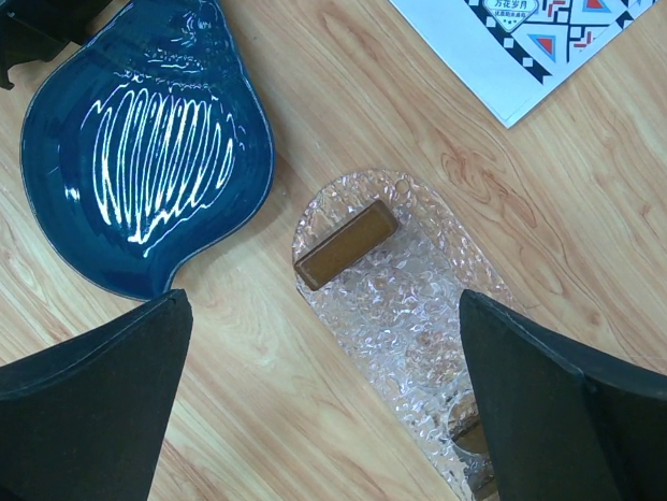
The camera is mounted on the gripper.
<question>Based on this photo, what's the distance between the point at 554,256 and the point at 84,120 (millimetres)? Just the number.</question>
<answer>330</answer>
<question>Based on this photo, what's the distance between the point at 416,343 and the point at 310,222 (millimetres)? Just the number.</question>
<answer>115</answer>
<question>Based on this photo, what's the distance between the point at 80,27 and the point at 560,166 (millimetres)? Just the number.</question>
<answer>335</answer>
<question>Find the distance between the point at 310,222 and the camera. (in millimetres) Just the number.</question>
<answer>324</answer>
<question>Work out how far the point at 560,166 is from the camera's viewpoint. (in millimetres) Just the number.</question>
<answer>319</answer>
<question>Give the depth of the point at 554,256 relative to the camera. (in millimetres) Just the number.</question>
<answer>326</answer>
